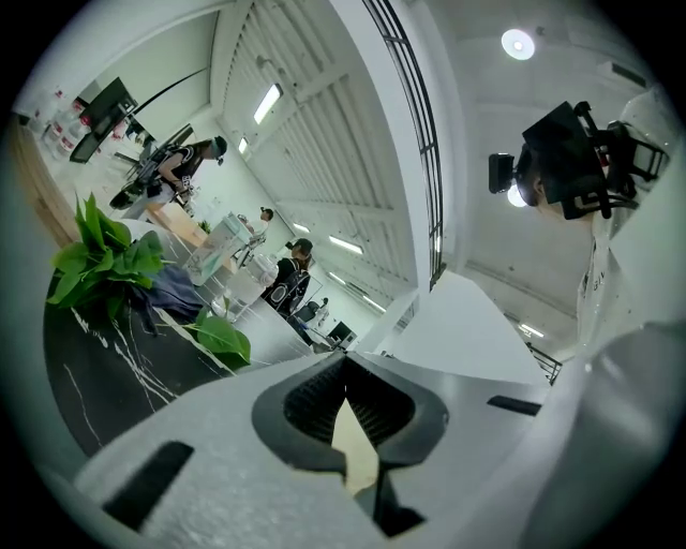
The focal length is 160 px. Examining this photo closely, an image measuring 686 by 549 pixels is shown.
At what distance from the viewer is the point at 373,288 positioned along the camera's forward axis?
5104 millimetres

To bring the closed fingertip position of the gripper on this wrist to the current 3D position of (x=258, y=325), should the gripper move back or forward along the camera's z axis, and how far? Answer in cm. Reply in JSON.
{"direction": "forward", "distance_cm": 35.3}

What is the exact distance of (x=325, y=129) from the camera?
1.888 metres

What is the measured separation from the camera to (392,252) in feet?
10.379

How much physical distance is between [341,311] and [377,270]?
6.577 feet

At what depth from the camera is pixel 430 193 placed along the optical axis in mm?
2309

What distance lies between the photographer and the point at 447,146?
2266 millimetres

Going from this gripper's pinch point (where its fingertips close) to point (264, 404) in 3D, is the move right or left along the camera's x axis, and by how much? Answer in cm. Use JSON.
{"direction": "left", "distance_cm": 3.8}

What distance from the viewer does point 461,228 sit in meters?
3.654

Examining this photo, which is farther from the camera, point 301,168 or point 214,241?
point 301,168

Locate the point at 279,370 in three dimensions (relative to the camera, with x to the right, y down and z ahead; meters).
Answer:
(-0.035, 0.053, 0.078)

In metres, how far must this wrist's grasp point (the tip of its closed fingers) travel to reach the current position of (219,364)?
0.248

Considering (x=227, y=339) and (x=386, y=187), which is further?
(x=386, y=187)

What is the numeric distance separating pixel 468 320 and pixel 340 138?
408.9 centimetres

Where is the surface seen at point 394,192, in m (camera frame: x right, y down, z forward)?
(0.614, -0.980, 1.778)

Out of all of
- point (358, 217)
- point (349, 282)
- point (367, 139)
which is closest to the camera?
point (367, 139)

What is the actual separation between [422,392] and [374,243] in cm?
350.8

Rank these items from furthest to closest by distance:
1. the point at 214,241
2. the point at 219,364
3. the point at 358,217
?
the point at 358,217 > the point at 214,241 > the point at 219,364

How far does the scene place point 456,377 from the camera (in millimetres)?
61

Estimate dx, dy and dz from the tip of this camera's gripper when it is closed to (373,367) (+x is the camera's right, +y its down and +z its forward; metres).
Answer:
(0.009, -0.001, -0.027)

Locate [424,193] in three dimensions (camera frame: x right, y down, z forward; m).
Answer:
(1.059, -1.051, 1.860)

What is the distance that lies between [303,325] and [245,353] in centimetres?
170.7

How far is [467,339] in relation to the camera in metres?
2.671

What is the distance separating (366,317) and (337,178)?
4.138 meters

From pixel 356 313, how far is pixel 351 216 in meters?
3.279

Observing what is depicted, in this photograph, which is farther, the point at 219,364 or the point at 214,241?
the point at 214,241

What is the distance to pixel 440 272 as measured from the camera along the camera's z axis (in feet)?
12.559
